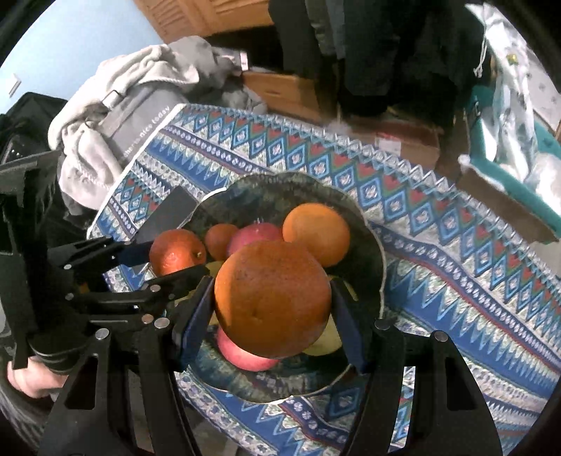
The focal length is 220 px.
**How much extra distance from the camera does pixel <239, 196> have compared with pixel <405, 239>? No need to be exact.**
about 0.06 m

**What is the depth value of pixel <352, 215>? No need to be exact.**
about 0.20 m

**Which of these two is further from the camera: pixel <215, 246>, pixel <122, 98>?**
pixel <122, 98>

**What's the camera depth reading for pixel <142, 339>? No need to be exact.**
about 0.06 m

